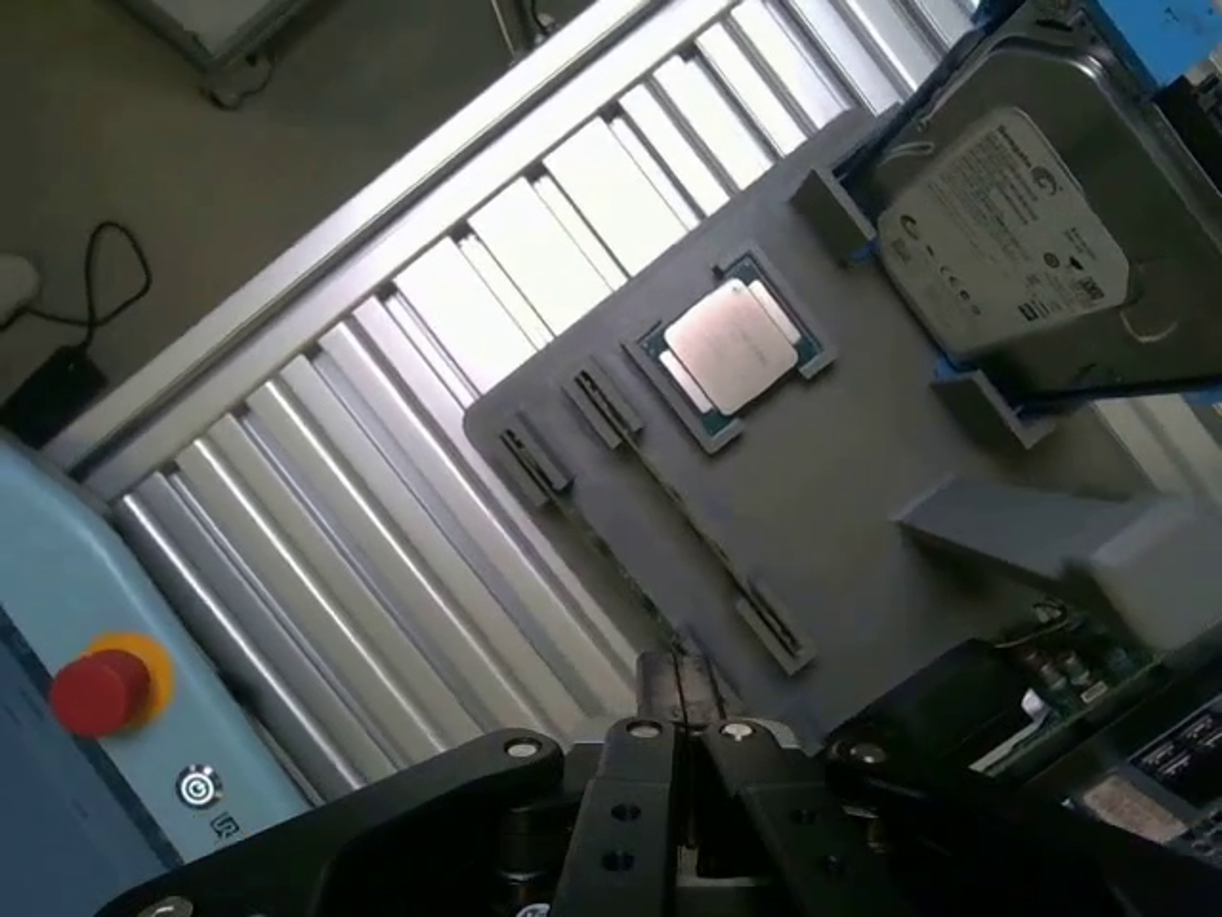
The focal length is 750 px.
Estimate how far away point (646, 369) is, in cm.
29.4
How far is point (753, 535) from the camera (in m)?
0.306
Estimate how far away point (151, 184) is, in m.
1.215
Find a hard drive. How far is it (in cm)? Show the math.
Position in the image: (1045, 211)
Opposite edges: (942, 89), (1175, 386)
Apparent span = √((1175 - 942)² + (386 - 89)²) = 377 px
True span ≈ 10.0 cm
Distance from the camera = focal length · true span / apparent span = 750 · 10.0 / 377 = 19.9 cm
